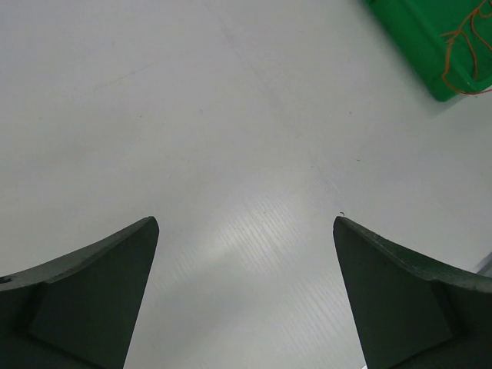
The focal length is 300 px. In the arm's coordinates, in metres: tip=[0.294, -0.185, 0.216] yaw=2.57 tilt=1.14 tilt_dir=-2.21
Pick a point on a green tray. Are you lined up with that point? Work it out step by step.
Green tray: pixel (416, 23)
Spot straight below the gripper: (222, 247)
Gap right in the image ≈ 0.255 m
Gap up in the image ≈ 0.296 m
Image right, in the arm's axes = (cos(yaw), sin(yaw)) = (cos(2.57), sin(2.57)) = (-0.841, 0.541)
Image up, in the arm's axes = (-sin(yaw), cos(yaw)) = (-0.541, -0.841)
Move = gap right × image right + gap up × image up = 0.255 × (-0.841, 0.541) + 0.296 × (-0.541, -0.841) = (-0.375, -0.111) m
Goal = tip + move = (0.294, -0.185) + (-0.375, -0.111) = (-0.081, -0.296) m
Length of the move = √((-0.375)² + (-0.111)²) = 0.391 m
Lined up (within 0.02 m)? 0.391 ≥ 0.02, so no
